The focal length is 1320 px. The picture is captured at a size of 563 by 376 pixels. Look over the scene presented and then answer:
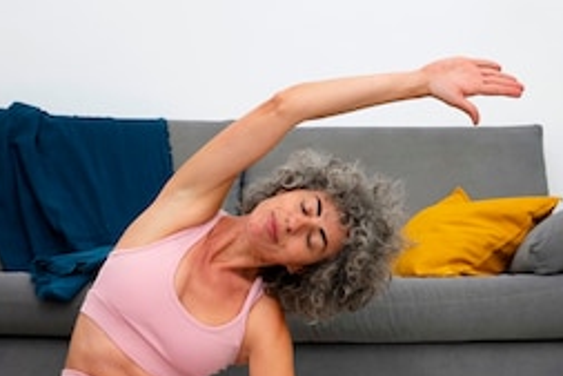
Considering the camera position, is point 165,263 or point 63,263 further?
point 63,263

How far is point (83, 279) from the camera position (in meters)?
3.35

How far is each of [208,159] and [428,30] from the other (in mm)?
2188

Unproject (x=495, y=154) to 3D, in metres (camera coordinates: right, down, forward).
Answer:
(0.68, -0.11, 4.19)

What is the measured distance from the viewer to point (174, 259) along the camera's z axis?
2.44m

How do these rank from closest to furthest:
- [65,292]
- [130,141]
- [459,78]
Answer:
[459,78]
[65,292]
[130,141]

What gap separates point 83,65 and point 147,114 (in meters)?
0.27

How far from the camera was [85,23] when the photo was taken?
4548 millimetres

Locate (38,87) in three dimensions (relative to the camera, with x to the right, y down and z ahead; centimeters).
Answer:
(-82, -33, 454)

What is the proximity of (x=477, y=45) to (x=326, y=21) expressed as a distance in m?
0.52

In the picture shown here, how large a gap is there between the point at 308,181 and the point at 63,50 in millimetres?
2307

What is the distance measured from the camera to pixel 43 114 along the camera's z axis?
13.8ft

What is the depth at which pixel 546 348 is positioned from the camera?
333 centimetres

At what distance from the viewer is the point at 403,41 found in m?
4.52

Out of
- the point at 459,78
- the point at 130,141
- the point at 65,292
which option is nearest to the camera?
the point at 459,78

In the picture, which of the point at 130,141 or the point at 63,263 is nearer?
the point at 63,263

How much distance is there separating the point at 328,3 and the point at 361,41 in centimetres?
17

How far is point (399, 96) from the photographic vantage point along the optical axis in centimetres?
232

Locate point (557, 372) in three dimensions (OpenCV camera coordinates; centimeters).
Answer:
(70, 47, 332)

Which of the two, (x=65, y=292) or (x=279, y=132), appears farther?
(x=65, y=292)

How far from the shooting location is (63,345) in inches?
133

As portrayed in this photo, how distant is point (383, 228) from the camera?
2426 mm

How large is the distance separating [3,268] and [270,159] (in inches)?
34.9
